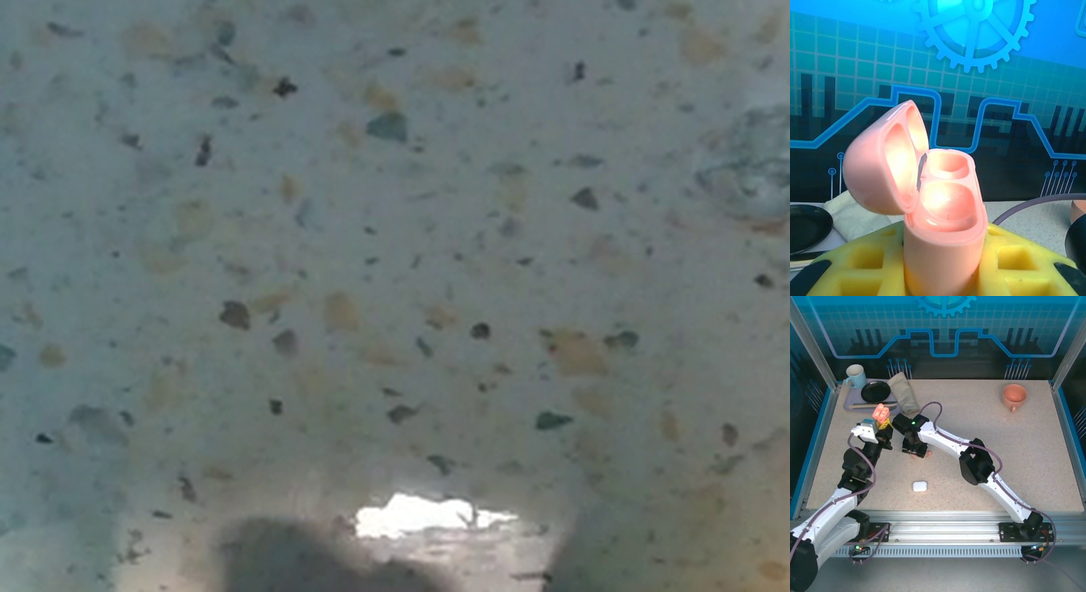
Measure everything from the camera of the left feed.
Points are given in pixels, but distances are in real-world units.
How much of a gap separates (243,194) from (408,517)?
0.03 m

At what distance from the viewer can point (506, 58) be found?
74 mm

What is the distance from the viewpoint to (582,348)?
0.08m

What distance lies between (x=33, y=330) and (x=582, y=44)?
49 millimetres

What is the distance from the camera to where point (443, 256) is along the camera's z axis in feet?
0.26

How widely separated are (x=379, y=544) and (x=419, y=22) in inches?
1.74

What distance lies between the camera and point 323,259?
0.08 meters

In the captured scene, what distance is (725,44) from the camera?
0.237ft

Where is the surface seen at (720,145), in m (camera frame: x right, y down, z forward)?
(0.022, -0.010, 0.075)

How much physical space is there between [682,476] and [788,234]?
0.02 metres

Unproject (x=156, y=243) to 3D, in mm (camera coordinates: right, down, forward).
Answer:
(-19, -4, 83)

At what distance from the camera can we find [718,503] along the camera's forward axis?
0.09 meters

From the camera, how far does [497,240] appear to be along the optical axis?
8.0 centimetres

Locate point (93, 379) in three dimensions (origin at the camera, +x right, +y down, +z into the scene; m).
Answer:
(-0.025, 0.007, 0.088)

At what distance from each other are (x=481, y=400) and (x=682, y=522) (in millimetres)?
19

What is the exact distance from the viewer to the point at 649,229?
0.256 ft

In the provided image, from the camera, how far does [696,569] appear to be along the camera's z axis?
0.293 ft

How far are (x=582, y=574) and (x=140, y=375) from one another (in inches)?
1.59
